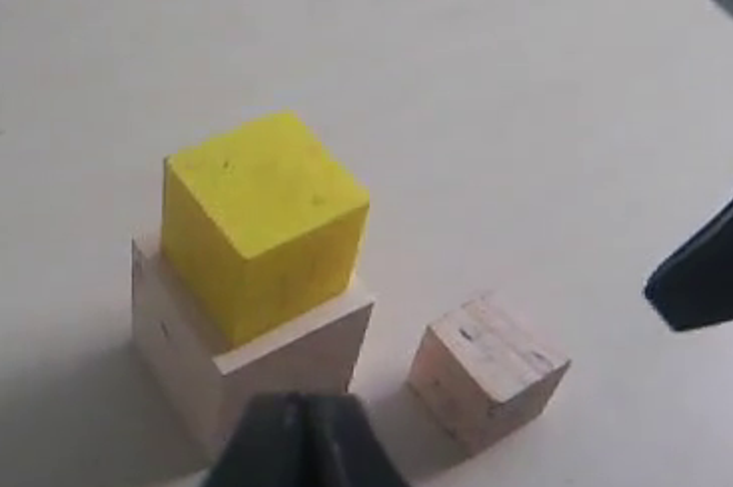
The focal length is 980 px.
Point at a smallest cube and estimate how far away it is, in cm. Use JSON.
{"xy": [486, 378], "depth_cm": 44.5}
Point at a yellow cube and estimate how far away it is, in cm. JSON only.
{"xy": [262, 214], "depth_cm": 37.1}
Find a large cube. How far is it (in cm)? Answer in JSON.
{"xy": [210, 380], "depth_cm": 41.0}
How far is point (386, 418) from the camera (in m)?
0.482
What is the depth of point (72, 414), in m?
0.461
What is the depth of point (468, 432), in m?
0.464
